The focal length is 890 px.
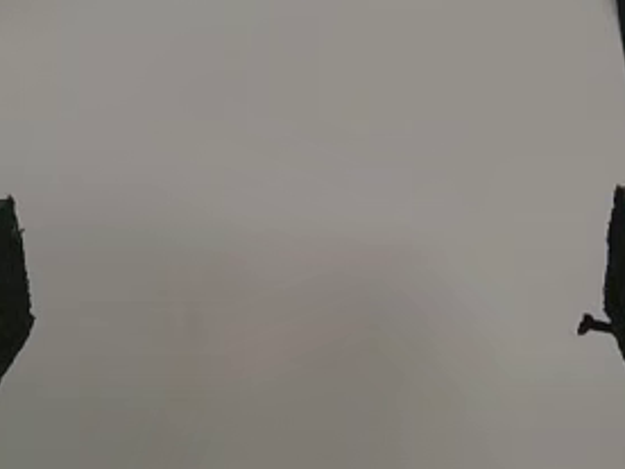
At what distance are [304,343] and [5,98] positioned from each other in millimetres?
178

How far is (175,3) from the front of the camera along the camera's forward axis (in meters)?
0.42

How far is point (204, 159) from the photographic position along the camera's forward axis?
1.189ft

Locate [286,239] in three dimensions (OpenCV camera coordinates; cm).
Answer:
(-0.9, 0.2, 33.7)

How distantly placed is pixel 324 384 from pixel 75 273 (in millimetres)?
103

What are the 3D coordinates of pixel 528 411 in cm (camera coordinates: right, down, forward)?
(7.2, 5.8, 29.1)

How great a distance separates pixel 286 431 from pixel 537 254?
114mm

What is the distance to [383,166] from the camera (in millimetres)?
356

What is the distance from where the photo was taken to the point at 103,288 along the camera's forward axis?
0.33 meters

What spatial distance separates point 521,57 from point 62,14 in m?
0.21

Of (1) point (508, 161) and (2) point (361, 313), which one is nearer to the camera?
(2) point (361, 313)

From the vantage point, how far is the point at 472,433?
288 millimetres

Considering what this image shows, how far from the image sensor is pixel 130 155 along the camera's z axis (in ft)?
1.20

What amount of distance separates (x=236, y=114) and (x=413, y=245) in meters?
0.10

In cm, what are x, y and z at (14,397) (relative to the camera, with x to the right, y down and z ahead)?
(-10.0, 5.5, 30.5)

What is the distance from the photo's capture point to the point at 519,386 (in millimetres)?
296

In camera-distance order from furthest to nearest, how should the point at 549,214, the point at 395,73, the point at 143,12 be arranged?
1. the point at 143,12
2. the point at 395,73
3. the point at 549,214

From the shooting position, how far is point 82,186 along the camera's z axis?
358 millimetres

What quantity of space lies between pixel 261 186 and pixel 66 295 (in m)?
0.08

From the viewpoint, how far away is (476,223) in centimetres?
33.7

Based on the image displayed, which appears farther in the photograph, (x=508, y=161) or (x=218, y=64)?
(x=218, y=64)

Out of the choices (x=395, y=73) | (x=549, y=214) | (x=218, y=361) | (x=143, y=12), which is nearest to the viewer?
(x=218, y=361)

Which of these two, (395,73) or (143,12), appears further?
(143,12)
